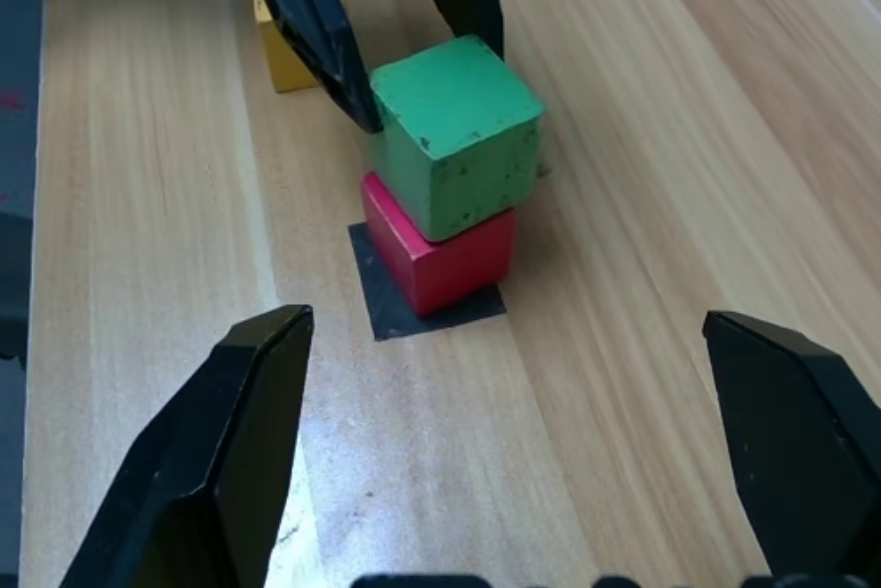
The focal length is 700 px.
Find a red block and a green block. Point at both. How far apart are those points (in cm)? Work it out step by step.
Red block: at (435, 273), depth ≈ 23.6 cm
Green block: at (454, 145), depth ≈ 19.6 cm
Offset across the image ≈ 3.5 cm
Depth offset = 23.6 - 19.6 = 4.0 cm
Distance = sqrt(offset across the image^2 + depth offset^2) = sqrt(3.5^2 + 4.0^2) = 5.3 cm
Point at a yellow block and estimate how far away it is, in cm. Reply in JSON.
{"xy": [287, 78], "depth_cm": 31.5}
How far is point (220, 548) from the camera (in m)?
0.09
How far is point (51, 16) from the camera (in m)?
0.35
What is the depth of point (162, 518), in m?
0.08
